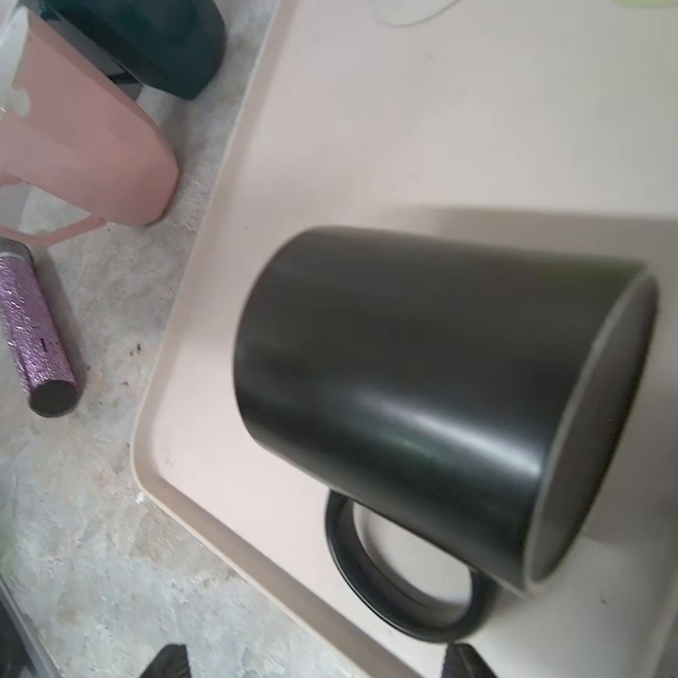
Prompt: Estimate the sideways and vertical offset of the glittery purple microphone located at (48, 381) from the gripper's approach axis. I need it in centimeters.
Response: In the tool frame, pointing the fingers straight at the glittery purple microphone located at (48, 381) calls for a shift of 19.7 cm to the left and 5.2 cm down.

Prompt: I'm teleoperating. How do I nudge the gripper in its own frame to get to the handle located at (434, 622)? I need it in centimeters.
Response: Using the gripper's own axes, the move from the fingertips to the handle located at (434, 622) is 4.4 cm to the right, 4.6 cm down and 4.9 cm forward.

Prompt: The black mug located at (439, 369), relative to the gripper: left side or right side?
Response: To grasp the black mug located at (439, 369), the jaws have to slide right.

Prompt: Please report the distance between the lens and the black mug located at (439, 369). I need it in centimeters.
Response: The black mug located at (439, 369) appears at a camera distance of 10.0 cm.

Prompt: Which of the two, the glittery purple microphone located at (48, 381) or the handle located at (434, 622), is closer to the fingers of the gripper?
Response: Of the two candidates, the glittery purple microphone located at (48, 381) and the handle located at (434, 622), the one nearest the TCP is the handle.

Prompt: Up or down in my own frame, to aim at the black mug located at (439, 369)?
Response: To point straight at the black mug located at (439, 369), the robot's hand shifts in its camera picture up.

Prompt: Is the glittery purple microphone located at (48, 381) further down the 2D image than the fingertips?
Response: No.

